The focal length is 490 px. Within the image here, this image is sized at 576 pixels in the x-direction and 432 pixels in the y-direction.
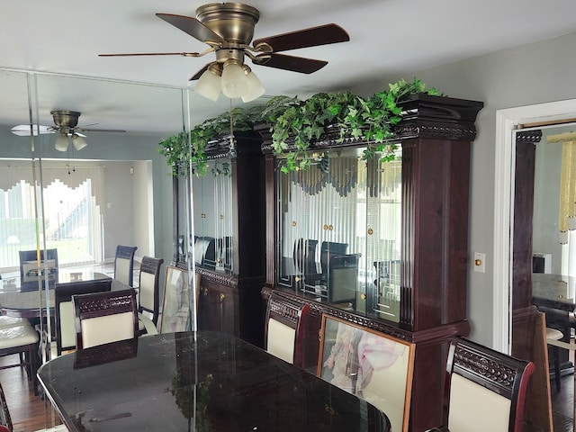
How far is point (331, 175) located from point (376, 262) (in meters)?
0.68

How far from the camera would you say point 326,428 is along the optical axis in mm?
1725

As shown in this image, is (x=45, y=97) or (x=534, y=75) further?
(x=45, y=97)

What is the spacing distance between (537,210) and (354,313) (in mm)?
1237

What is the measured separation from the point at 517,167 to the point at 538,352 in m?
1.05

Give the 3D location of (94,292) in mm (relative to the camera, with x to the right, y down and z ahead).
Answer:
(-1416, 558, 3592)

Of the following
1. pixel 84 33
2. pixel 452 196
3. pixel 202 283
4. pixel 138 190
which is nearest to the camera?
pixel 84 33

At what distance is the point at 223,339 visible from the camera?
9.14ft

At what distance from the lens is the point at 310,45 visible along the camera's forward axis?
1909 millimetres

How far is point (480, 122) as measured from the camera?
287cm

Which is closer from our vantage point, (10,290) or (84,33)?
(84,33)

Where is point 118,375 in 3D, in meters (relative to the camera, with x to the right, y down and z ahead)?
(-0.78, 0.73, 2.24)

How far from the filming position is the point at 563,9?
2094 mm

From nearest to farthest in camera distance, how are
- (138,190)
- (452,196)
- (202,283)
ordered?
1. (452,196)
2. (138,190)
3. (202,283)

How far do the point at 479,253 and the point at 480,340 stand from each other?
53 centimetres

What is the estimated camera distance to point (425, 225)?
2713mm

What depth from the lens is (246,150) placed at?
409cm

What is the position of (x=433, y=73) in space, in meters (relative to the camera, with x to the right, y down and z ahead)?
(0.94, -0.92, 3.15)

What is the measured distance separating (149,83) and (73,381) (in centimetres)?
223

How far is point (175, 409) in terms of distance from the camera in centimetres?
187

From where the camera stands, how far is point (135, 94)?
3605 millimetres

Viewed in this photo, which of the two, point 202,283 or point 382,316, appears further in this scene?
point 202,283

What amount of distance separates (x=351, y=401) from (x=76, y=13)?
1968 mm
